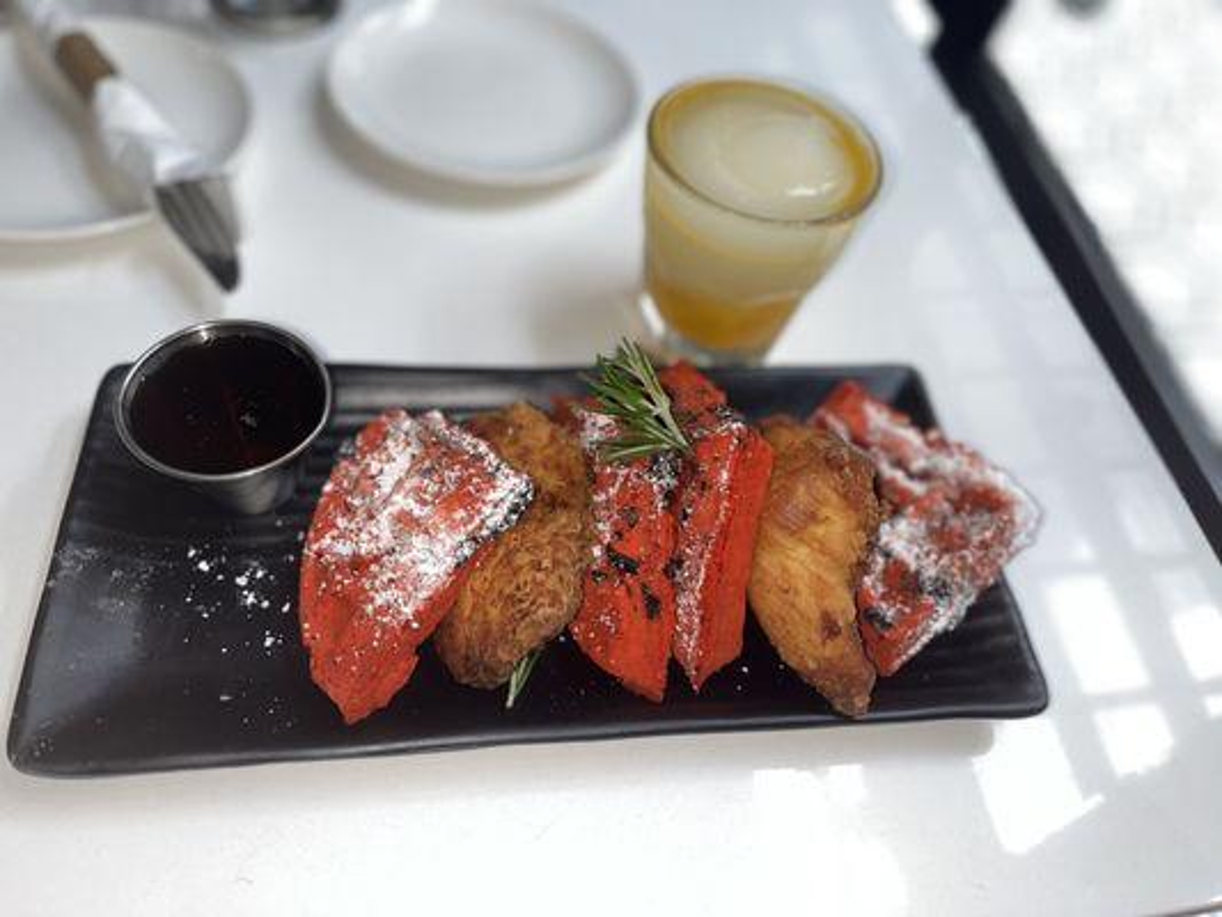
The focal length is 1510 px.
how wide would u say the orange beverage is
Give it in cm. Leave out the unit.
9.2

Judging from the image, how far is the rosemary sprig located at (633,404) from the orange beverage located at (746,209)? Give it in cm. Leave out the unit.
8.1

